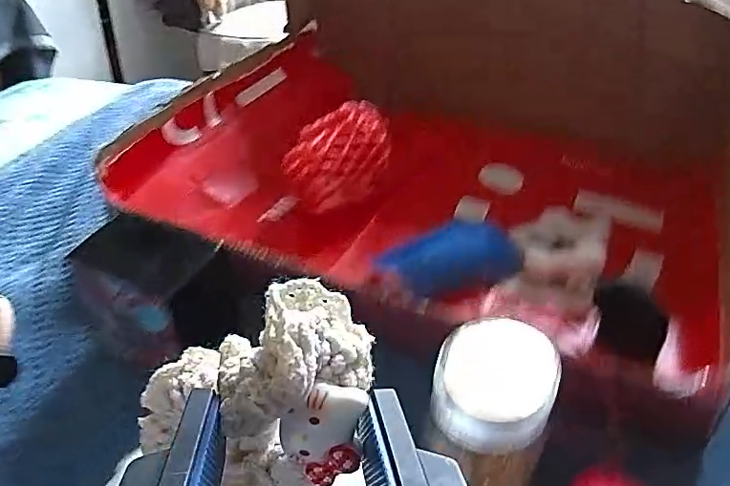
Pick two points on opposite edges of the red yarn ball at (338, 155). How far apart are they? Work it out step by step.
Physical span ≈ 5.8 cm
Edges: (318, 118), (363, 199)
Apparent span = √((363 - 318)² + (199 - 118)²) = 93 px
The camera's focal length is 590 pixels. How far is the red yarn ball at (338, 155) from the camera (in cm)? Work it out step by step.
Depth = focal length · physical span / apparent span = 590 · 5.8 / 93 = 36.8 cm
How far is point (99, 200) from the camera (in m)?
0.418
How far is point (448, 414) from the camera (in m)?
0.175
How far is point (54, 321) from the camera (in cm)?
32.2
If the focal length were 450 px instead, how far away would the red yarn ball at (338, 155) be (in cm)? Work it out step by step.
Depth = focal length · physical span / apparent span = 450 · 5.8 / 93 = 28.1 cm
